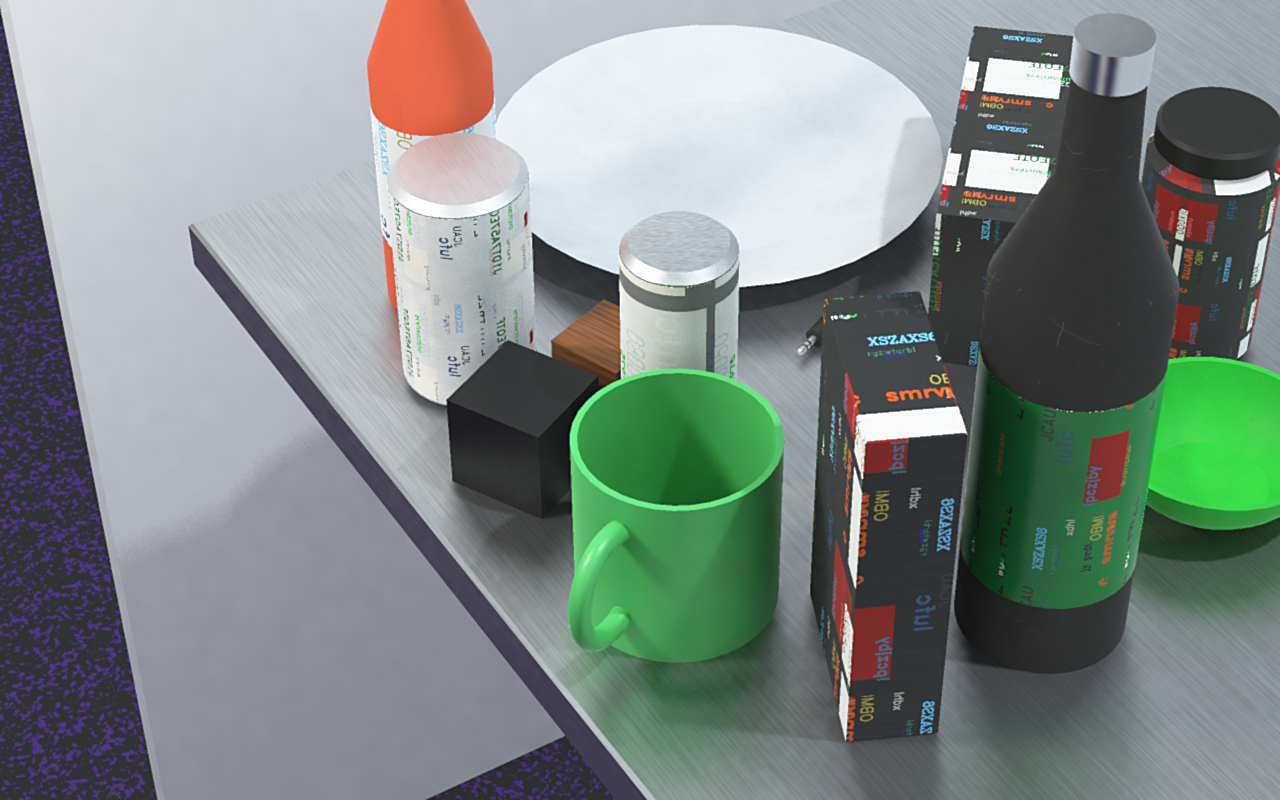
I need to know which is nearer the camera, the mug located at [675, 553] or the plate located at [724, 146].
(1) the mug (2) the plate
(1) the mug
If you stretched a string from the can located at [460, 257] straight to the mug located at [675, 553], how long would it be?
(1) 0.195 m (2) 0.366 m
(1) 0.195 m
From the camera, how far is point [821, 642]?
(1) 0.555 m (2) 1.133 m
(2) 1.133 m
